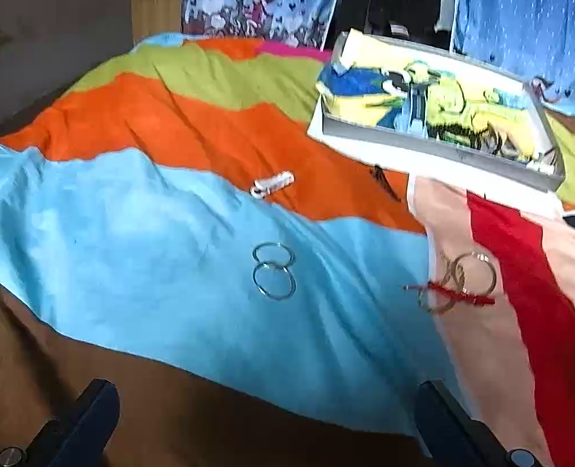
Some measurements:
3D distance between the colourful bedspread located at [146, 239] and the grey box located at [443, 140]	387 mm
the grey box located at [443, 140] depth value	430 mm
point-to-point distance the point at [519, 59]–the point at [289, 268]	1289 mm
